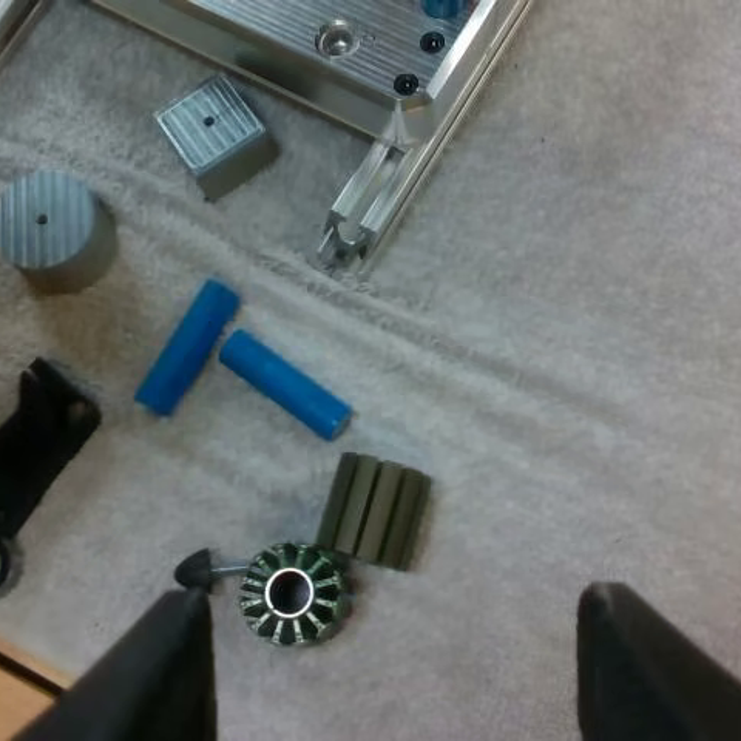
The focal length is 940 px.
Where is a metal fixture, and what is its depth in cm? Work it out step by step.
Location: (292, 595)
Edges: (240, 594), (346, 594)
Span in the image = 346 - 240 = 106 px
Actual span ~ 4.2 cm
Depth = focal length * actual span / span in the image = 940 * 4.2 / 106 = 37.2 cm
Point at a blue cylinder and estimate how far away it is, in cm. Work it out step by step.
Location: (244, 354)
Edges: (227, 342), (343, 427)
Span in the image = sqrt((343 - 227)**2 + (427 - 342)**2) = 144 px
Actual span ~ 6.6 cm
Depth = focal length * actual span / span in the image = 940 * 6.6 / 144 = 43.1 cm
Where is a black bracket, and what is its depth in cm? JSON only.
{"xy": [14, 466], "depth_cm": 42.1}
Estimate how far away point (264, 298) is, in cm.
44.0
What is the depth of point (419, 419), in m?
0.42
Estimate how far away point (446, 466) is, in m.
0.41
